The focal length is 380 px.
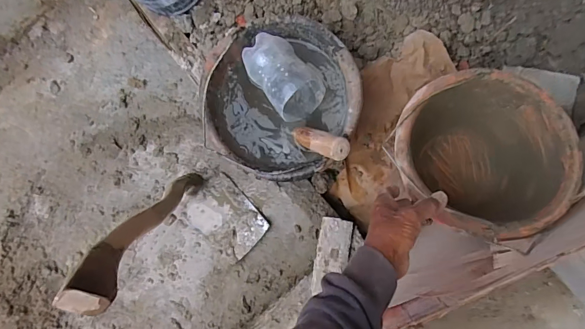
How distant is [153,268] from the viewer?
1.083 meters

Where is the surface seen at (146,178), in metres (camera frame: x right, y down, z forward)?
(-0.431, 0.040, 1.108)

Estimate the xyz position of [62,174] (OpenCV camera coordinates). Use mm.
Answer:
(-700, 30, 1144)

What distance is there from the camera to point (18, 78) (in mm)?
1205

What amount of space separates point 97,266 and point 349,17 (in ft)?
1.836

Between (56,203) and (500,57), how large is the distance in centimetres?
123.2

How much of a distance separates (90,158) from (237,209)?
1.600 ft

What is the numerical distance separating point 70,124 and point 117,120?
0.154 meters

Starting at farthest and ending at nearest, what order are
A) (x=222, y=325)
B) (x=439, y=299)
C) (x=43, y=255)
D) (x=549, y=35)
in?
(x=43, y=255)
(x=222, y=325)
(x=549, y=35)
(x=439, y=299)

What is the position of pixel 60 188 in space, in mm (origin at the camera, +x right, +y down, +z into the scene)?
(-707, 75, 1143)

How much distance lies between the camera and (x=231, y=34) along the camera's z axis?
0.596m

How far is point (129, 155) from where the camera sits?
1.124 metres

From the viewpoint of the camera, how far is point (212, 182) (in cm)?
107.1

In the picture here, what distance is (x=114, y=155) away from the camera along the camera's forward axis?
1130 millimetres

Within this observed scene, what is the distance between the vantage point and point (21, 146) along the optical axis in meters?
1.170

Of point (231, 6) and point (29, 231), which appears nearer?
point (231, 6)

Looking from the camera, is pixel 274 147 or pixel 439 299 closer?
pixel 439 299

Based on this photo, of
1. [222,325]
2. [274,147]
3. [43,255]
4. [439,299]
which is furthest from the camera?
[43,255]

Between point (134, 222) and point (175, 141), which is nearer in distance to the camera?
point (134, 222)

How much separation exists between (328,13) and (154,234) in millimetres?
784

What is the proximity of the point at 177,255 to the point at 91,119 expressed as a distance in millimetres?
497

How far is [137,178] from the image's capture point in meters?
1.112

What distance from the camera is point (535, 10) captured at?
66.8 cm
